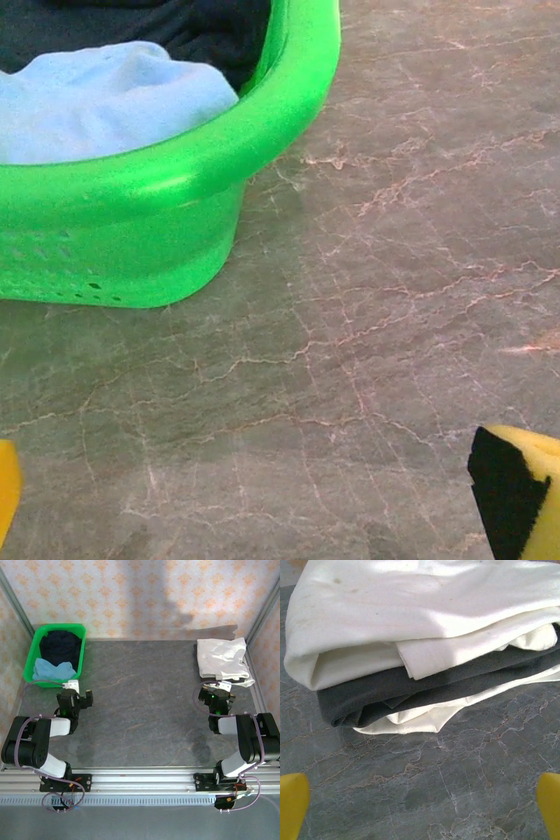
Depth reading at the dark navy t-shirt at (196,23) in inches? 9.9 in from the camera.
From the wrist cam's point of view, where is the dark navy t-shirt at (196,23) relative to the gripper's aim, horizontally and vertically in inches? 1.1 in to the left and 3.6 in up in the tool frame.
